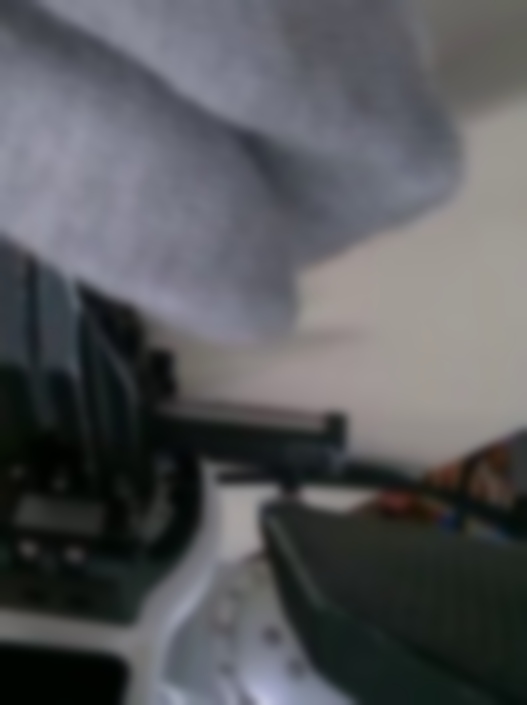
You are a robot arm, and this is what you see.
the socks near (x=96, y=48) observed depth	7.4 centimetres
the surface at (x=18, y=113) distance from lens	7.5 centimetres
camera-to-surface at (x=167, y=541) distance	19.5 centimetres
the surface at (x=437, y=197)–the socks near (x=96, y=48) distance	3.9 centimetres
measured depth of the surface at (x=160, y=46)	6.8 centimetres
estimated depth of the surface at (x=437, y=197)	9.1 centimetres
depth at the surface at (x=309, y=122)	7.3 centimetres
